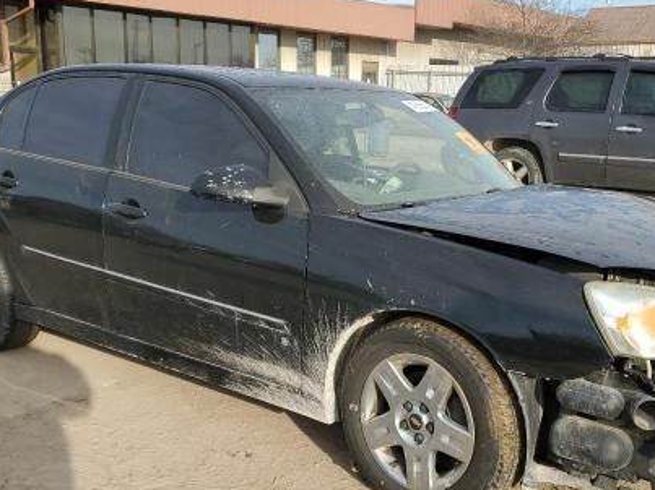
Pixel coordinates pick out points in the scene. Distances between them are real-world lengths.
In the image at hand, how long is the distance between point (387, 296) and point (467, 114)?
7.24 meters

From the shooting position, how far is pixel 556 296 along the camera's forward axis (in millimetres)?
2638

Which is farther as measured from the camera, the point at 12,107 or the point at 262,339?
the point at 12,107

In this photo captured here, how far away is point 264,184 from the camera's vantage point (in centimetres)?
327

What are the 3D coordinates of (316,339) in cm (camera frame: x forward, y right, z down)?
(321, -4, 38)

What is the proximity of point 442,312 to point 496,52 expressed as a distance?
37161 millimetres

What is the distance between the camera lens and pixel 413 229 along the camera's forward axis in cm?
306

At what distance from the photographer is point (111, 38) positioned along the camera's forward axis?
2660 centimetres

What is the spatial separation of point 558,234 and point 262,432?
5.58 feet

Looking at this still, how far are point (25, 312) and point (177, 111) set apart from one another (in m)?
1.55

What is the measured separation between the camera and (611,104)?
29.1ft

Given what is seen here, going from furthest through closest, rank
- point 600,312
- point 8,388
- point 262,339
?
1. point 8,388
2. point 262,339
3. point 600,312

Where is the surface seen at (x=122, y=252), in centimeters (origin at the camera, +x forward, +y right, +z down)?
(387, -97, 4)

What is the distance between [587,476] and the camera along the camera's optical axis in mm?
2730

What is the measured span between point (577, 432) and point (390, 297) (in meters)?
0.82

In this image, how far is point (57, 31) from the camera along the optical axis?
25.3 meters

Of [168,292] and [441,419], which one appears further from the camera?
[168,292]

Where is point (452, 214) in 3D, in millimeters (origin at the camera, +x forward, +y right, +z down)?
(3248, 510, -122)

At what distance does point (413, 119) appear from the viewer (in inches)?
169

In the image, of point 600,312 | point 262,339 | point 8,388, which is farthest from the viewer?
point 8,388

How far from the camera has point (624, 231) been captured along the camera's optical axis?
316 cm

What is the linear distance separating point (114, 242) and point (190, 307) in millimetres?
580

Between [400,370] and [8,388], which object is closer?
[400,370]
